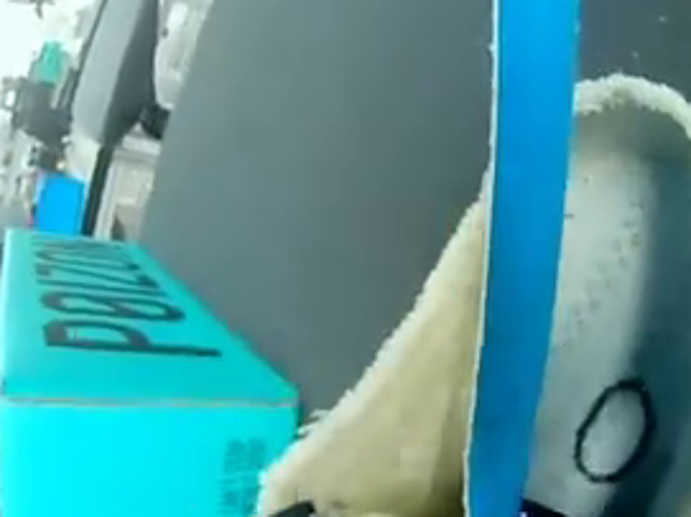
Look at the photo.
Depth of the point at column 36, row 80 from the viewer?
Around 410.1 centimetres
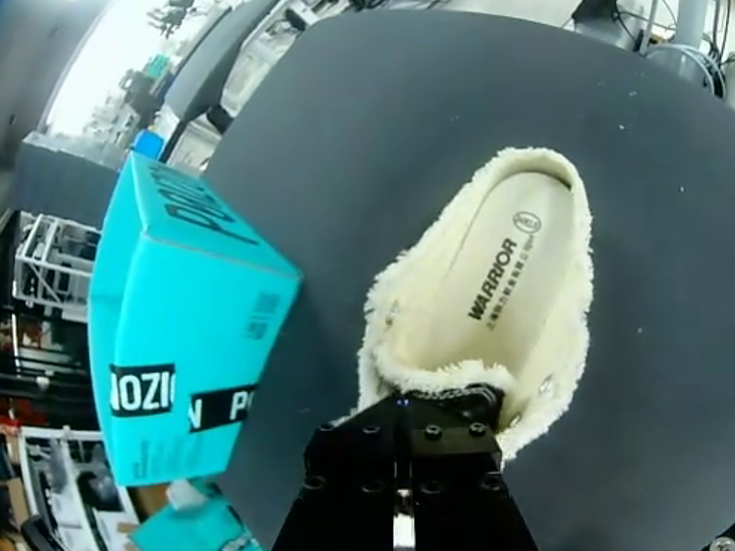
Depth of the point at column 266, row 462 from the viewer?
Around 27.9 centimetres
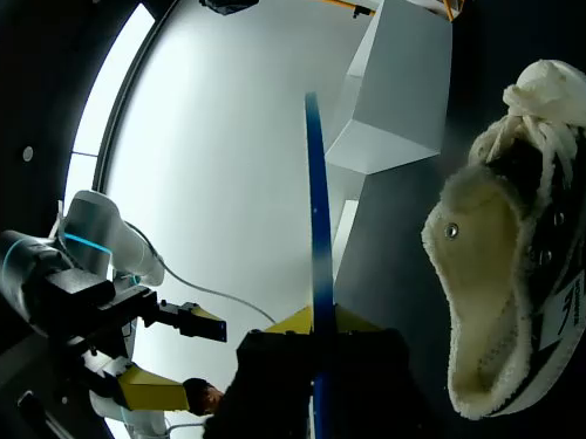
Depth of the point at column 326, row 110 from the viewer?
Around 148.7 centimetres
